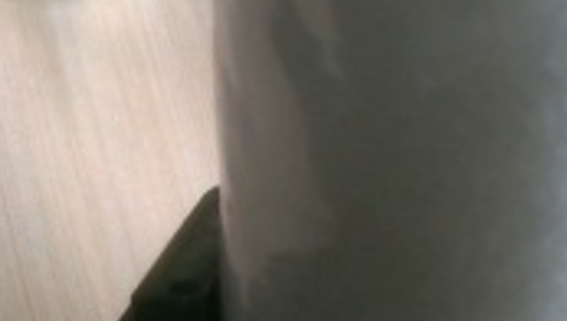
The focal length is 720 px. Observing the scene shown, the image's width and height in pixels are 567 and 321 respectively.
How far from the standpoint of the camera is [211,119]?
8.70 inches

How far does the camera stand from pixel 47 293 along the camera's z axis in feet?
0.553

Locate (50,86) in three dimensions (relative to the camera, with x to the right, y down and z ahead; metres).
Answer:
(-0.057, -0.018, 0.189)

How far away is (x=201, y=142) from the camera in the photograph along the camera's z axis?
21.5 centimetres

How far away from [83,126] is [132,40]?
0.111 feet

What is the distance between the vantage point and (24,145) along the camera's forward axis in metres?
0.179

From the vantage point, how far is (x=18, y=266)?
0.546ft

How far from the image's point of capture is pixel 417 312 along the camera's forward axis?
0.059 metres

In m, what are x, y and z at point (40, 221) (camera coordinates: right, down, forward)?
(-0.055, 0.014, 0.174)

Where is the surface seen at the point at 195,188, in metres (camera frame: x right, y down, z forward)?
(-0.024, 0.008, 0.207)

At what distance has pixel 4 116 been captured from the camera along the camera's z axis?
178mm

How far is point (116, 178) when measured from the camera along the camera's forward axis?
191 mm

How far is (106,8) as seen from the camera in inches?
8.29
